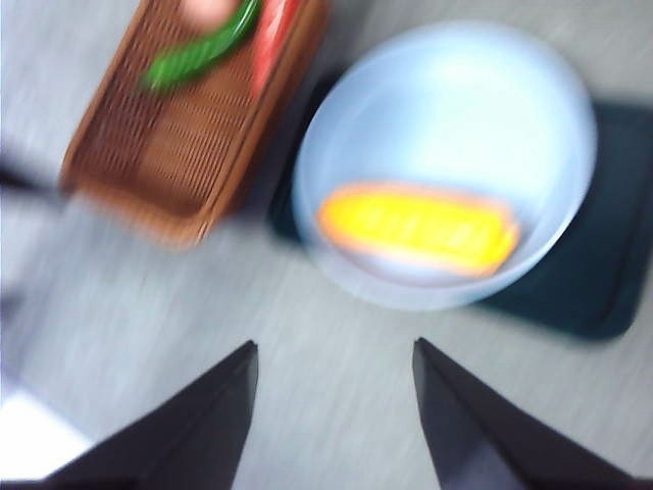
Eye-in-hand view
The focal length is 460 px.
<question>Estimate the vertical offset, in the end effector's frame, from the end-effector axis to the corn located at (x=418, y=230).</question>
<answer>0.025 m down</answer>
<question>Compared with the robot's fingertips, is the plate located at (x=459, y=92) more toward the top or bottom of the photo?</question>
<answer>top</answer>
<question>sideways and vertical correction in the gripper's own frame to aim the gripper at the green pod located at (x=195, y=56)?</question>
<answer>0.131 m left and 0.079 m up</answer>
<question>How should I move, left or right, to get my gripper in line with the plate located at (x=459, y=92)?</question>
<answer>right</answer>
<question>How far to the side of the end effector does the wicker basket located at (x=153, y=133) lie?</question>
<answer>0.179 m left</answer>
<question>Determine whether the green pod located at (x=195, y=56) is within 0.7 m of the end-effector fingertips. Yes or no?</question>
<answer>yes</answer>
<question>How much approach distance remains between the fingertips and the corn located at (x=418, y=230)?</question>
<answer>about 0.170 m</answer>
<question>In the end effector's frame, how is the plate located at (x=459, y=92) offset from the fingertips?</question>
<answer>0.092 m right, 0.053 m up and 0.255 m forward</answer>
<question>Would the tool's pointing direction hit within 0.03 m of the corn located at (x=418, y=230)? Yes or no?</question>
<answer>no</answer>
